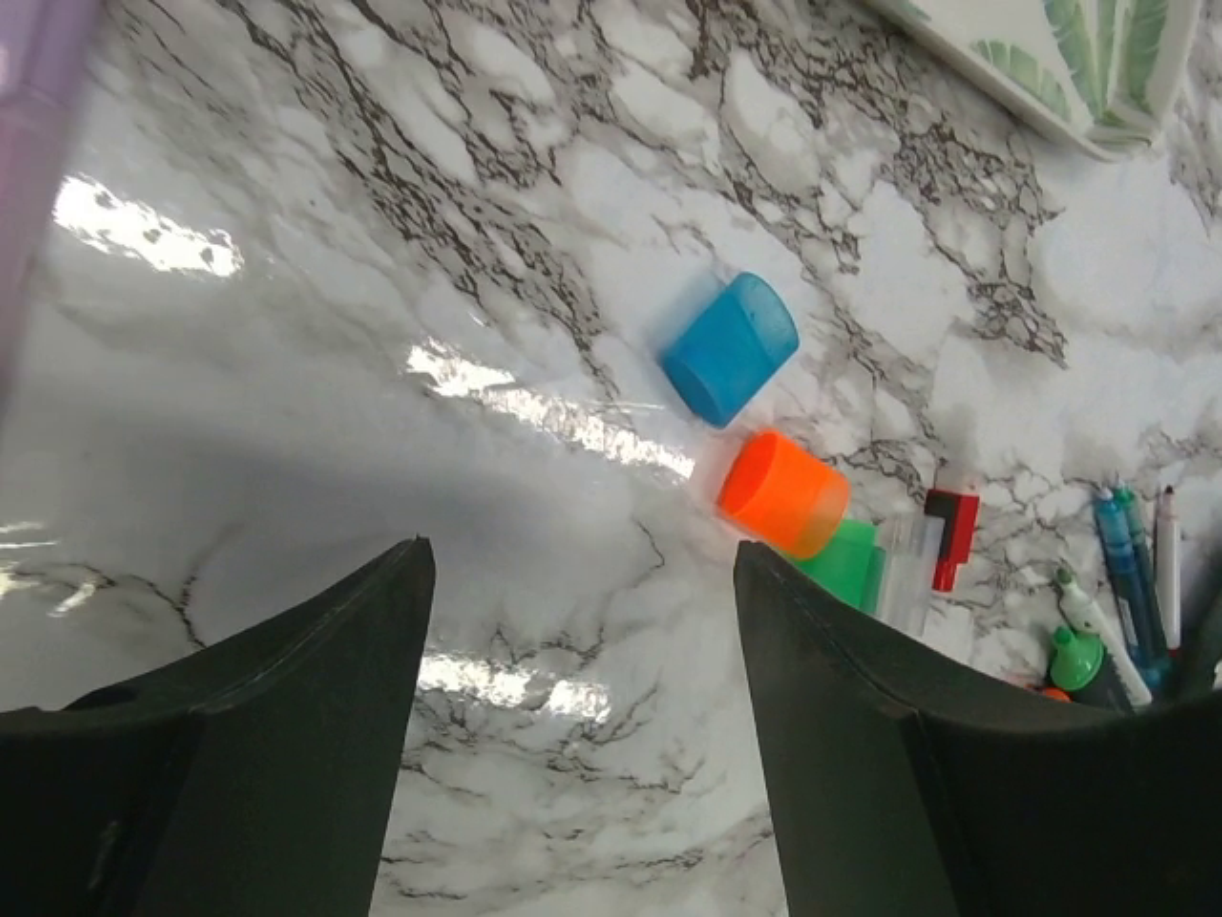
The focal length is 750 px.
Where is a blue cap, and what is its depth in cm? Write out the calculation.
Position in the image: (745, 335)
Opposite edges: (684, 399), (779, 300)
Size in the image = √((779 - 684)² + (399 - 300)²) = 137 px
Real size ≈ 3.4 cm
Depth = focal length × real size / size in the image = 750 × 3.4 / 137 = 18.6 cm
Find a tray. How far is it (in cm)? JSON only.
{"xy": [1089, 71], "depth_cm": 25.6}
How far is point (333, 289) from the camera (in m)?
0.14
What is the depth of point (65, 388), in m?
0.13
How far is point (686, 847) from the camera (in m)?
0.22
